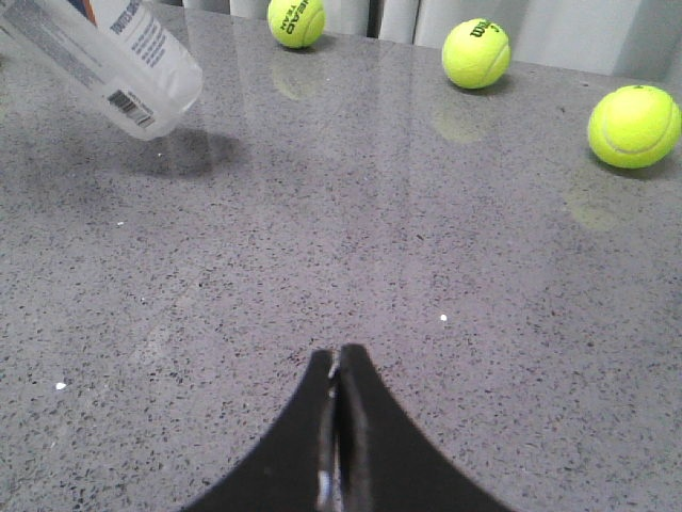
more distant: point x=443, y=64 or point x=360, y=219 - Point x=443, y=64.
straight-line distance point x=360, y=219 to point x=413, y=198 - 4.9 cm.
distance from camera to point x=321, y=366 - 10.3 cm.
